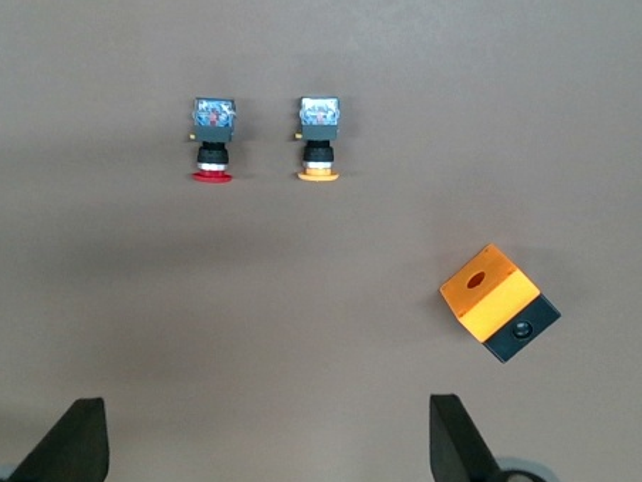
the orange box at x=499, y=302 offset from the jaw tips along pointing direction: 12.7 inches
the orange box at x=499, y=302 sideways distance from gripper: Right by 7.4 inches
